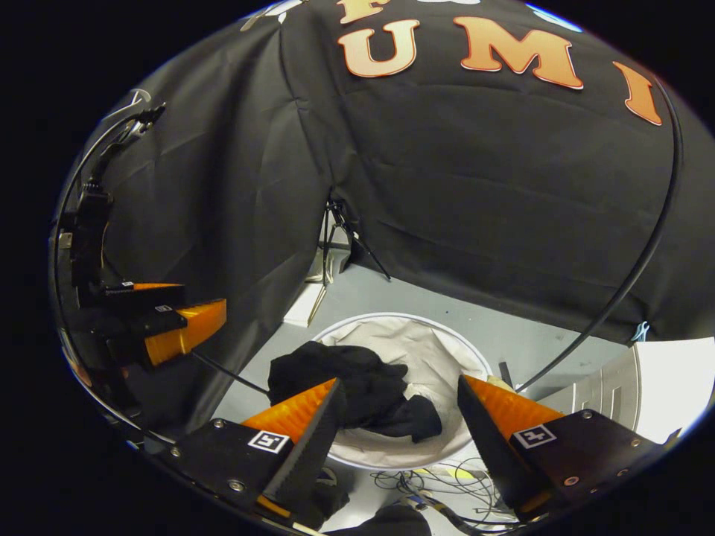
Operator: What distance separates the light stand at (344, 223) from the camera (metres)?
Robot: 1.049
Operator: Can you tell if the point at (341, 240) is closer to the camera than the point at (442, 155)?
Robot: no
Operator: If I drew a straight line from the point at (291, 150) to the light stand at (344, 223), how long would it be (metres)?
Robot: 0.435
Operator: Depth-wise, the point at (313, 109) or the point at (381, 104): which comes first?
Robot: point at (381, 104)
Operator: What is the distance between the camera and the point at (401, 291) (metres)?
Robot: 1.036
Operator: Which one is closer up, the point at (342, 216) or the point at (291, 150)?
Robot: point at (291, 150)
